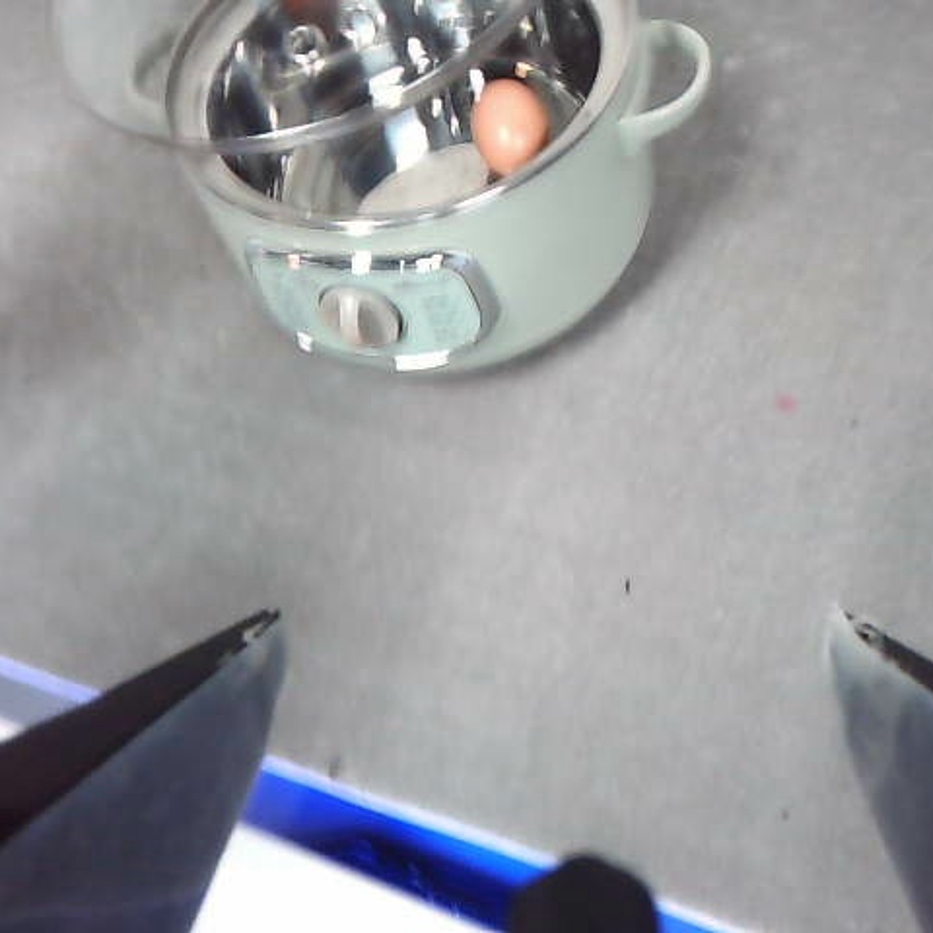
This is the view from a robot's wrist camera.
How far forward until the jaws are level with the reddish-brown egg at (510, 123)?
38.7 cm

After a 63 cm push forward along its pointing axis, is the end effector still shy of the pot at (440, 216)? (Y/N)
N

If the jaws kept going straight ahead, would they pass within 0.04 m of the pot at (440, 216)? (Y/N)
N

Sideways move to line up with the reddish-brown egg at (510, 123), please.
left by 3.3 cm

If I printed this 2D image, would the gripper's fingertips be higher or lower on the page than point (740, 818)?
higher

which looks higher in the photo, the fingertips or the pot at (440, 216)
the pot at (440, 216)

